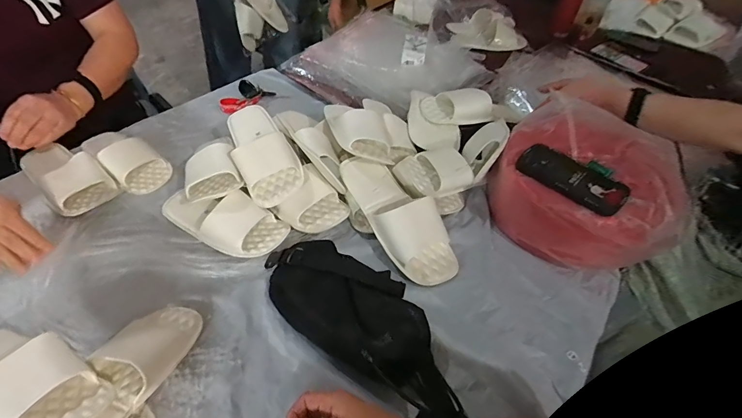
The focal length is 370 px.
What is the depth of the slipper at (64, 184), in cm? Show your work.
Opposite edges: (45, 146), (94, 208)
Physical span across the line of sight ~ 14.3 cm
Apparent span = sqrt((94 - 45)**2 + (208 - 146)**2) = 79 px
Distance from the camera = focal length * physical span / apparent span = 370 * 14.3 / 79 = 67.0 cm
